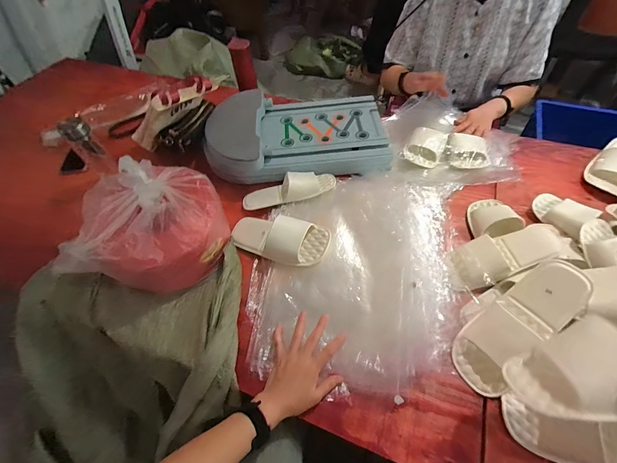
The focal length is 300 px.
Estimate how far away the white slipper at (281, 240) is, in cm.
68.9
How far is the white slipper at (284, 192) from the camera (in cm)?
78.8
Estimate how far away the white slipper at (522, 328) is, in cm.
52.7
